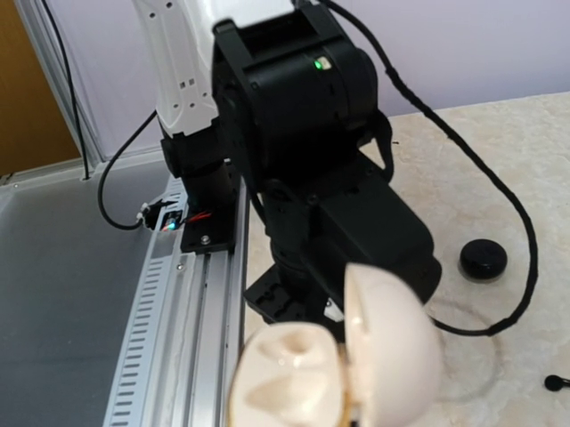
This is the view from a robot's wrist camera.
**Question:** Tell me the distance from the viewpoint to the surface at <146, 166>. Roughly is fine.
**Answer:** Maybe 77 cm.

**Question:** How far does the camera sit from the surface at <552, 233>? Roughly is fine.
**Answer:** Approximately 47 cm.

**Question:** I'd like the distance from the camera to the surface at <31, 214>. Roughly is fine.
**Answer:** Somewhere near 72 cm.

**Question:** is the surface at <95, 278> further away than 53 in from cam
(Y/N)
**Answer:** N

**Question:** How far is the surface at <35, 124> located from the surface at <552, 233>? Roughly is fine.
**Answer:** Around 93 cm, point to point.

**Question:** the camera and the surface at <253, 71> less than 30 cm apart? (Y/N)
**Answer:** Y

